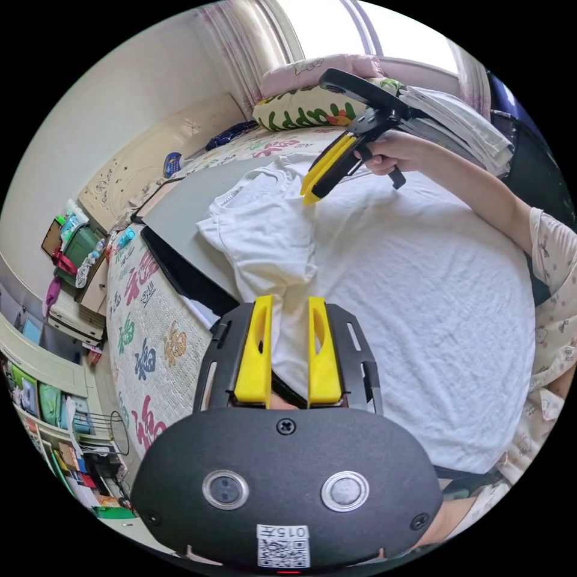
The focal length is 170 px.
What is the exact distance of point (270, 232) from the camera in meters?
0.402

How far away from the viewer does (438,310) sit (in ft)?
0.725

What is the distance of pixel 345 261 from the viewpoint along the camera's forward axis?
1.015 ft

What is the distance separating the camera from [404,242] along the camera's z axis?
29.3cm

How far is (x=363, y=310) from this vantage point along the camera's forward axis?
0.261 m

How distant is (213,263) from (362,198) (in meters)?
0.431

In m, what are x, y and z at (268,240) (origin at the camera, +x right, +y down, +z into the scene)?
(-0.053, -0.127, 0.389)

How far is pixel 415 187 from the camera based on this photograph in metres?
0.361

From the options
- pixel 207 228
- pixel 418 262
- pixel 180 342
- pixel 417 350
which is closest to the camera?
pixel 417 350

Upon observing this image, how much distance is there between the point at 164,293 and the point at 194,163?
2.074 m

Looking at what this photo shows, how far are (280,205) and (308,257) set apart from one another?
226 millimetres

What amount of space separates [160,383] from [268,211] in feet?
1.809

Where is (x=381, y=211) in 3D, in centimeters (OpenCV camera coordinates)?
(22.0, -19.9, 34.5)

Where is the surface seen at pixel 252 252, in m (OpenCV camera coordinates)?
(-0.087, -0.093, 0.369)

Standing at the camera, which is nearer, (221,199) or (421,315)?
(421,315)

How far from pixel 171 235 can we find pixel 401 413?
0.906 metres

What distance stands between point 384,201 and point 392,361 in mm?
381

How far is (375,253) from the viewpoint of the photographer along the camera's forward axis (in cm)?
29.9

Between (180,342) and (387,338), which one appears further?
(180,342)

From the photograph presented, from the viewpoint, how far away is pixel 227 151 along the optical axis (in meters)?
1.246

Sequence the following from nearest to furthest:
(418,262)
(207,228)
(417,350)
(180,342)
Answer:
(417,350)
(418,262)
(180,342)
(207,228)

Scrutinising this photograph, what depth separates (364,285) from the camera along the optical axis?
27.9 cm

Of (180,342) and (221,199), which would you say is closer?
(180,342)
